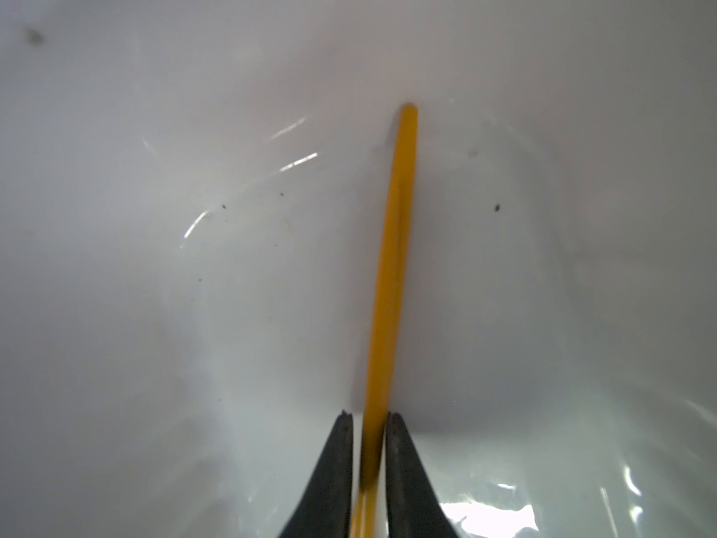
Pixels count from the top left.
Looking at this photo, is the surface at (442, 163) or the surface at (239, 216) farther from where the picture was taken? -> The surface at (239, 216)
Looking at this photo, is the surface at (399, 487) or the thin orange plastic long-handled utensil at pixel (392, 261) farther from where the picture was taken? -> The thin orange plastic long-handled utensil at pixel (392, 261)
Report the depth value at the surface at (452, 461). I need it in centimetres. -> 9.7 centimetres
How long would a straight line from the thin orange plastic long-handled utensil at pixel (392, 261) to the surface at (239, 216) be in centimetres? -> 5.7 centimetres
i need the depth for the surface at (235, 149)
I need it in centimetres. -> 10.3 centimetres
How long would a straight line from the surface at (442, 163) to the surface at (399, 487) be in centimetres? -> 7.8 centimetres
